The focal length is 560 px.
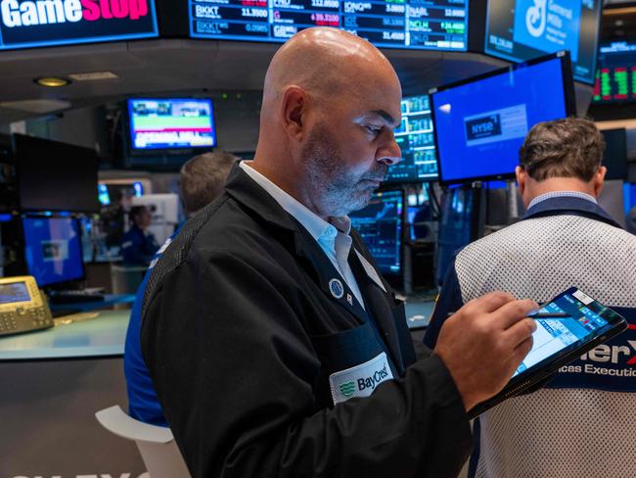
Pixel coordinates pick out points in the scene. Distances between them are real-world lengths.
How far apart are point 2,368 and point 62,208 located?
4.35ft

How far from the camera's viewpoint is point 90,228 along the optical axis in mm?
8031

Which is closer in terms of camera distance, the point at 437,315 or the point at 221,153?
the point at 437,315

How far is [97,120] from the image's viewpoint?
779 cm

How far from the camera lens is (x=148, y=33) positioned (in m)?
2.51

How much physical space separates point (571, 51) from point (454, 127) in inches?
65.9

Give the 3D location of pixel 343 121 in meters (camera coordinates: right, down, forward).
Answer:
(0.04, -0.18, 0.85)

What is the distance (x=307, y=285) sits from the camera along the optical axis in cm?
80

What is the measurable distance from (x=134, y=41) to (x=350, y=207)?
2.00 metres

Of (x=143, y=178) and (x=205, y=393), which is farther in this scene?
(x=143, y=178)

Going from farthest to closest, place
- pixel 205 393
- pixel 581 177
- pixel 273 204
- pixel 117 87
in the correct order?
pixel 117 87 > pixel 581 177 > pixel 273 204 > pixel 205 393

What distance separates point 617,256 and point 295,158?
91 cm

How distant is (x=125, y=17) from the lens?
8.21ft

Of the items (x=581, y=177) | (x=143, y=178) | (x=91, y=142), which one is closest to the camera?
(x=581, y=177)

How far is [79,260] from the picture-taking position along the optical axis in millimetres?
3549

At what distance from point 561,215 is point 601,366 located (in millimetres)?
391

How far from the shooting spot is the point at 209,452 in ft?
2.10

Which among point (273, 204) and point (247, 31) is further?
point (247, 31)

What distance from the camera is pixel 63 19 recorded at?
2.53m

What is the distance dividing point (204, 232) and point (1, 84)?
9.67 ft

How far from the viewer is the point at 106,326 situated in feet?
9.21

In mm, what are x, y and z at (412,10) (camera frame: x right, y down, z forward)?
(488, -1182, 2908)

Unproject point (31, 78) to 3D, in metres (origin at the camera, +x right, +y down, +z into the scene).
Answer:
(-1.53, -0.86, 3.01)
